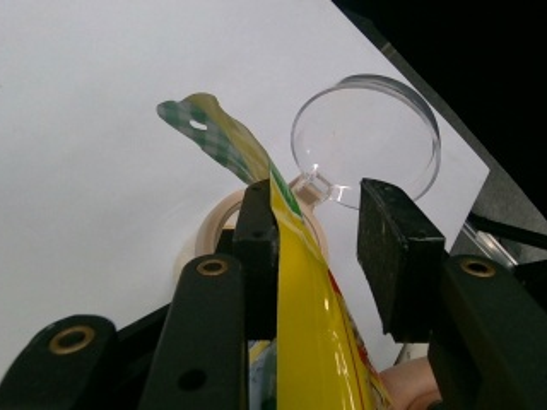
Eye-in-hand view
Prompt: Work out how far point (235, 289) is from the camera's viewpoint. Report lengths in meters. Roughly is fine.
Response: 0.07

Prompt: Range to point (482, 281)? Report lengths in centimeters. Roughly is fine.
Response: 7

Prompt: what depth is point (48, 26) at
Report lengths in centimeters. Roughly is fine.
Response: 30

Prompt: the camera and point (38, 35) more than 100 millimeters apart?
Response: yes

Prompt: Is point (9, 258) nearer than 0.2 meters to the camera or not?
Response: no

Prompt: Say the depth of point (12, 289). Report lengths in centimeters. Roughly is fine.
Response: 24

